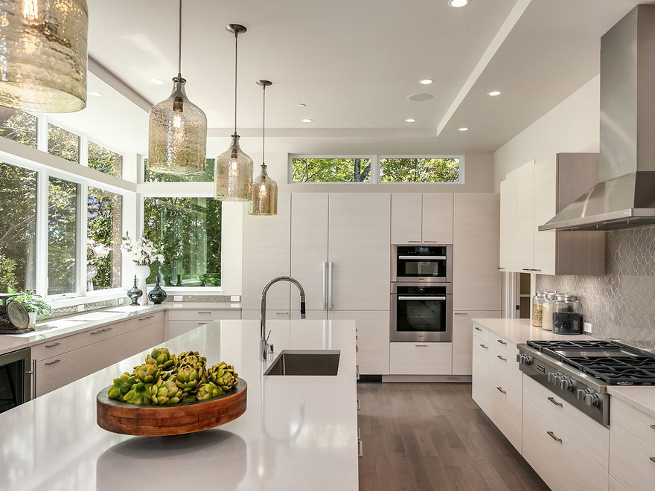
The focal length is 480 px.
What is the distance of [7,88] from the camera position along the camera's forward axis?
1098mm

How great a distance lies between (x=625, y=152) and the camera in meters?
2.47

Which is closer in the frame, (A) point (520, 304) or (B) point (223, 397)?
(B) point (223, 397)

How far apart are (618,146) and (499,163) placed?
9.83ft

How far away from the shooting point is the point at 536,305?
3.76 m

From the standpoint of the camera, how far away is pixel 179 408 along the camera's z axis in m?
1.25

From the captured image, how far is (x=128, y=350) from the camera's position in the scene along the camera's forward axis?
176 inches

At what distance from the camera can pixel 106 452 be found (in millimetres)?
1236

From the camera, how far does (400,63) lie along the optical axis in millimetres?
3380

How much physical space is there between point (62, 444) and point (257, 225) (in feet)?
13.5

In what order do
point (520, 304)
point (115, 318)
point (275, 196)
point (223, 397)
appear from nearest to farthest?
point (223, 397) → point (275, 196) → point (115, 318) → point (520, 304)

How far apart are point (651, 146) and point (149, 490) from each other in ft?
8.55

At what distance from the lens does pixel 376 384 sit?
5168 mm

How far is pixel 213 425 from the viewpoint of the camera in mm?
1294

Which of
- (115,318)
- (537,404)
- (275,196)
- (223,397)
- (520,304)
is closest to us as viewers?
(223,397)

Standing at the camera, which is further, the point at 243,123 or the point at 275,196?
the point at 243,123

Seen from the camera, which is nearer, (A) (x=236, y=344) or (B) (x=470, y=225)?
(A) (x=236, y=344)

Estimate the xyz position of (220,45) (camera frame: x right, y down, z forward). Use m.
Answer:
(-0.69, -1.30, 3.14)

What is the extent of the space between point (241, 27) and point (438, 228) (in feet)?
10.3

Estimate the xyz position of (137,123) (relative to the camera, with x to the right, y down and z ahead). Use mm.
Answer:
(-1781, -1148, 4553)

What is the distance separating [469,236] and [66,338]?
3899 mm

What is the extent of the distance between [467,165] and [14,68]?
5.28 metres

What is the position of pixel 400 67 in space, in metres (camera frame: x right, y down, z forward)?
(0.52, -1.28, 3.44)
